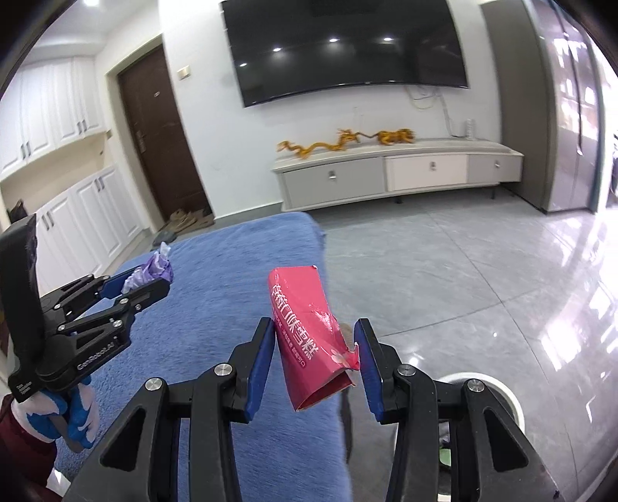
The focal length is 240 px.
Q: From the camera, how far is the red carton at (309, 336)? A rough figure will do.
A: 0.1 m.
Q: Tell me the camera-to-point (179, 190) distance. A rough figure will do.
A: 2.2 m.
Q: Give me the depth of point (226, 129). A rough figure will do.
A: 1.3 m.
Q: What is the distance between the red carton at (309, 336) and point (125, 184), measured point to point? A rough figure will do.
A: 2.8 m.
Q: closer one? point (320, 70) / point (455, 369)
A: Point (455, 369).
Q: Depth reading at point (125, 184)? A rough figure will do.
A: 1.8 m.
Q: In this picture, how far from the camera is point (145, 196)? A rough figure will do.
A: 2.0 m.
